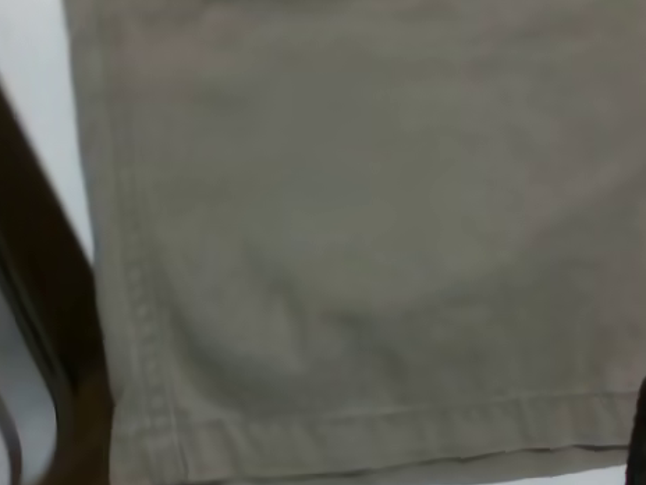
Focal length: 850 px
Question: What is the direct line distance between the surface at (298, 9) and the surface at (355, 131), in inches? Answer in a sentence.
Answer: It's about 2.1 inches.

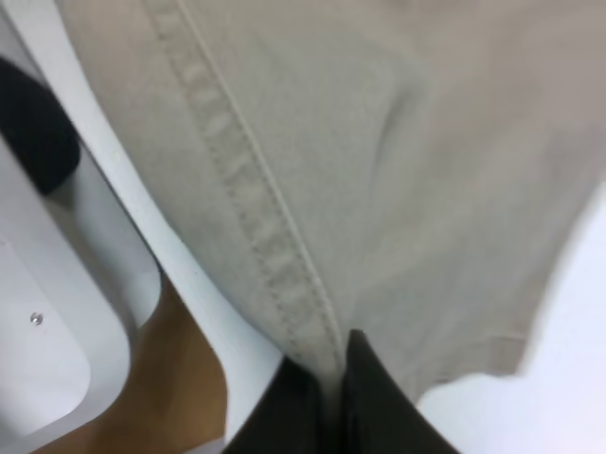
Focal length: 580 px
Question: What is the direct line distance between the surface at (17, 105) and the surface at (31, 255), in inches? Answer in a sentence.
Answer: It's about 6.9 inches.

